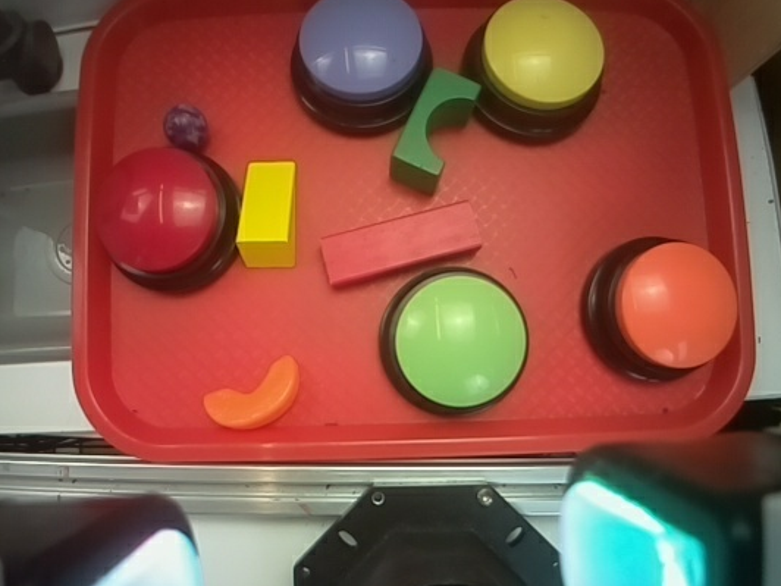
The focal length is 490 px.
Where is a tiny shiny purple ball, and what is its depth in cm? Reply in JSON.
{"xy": [185, 127], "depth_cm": 28.2}
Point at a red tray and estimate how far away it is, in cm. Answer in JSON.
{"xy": [674, 138], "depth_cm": 30.9}
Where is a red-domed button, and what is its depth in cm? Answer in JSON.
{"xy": [162, 215], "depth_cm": 26.7}
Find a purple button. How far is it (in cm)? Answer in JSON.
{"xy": [363, 53], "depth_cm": 27.1}
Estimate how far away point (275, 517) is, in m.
0.291
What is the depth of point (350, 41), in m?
0.271
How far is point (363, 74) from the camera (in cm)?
27.3
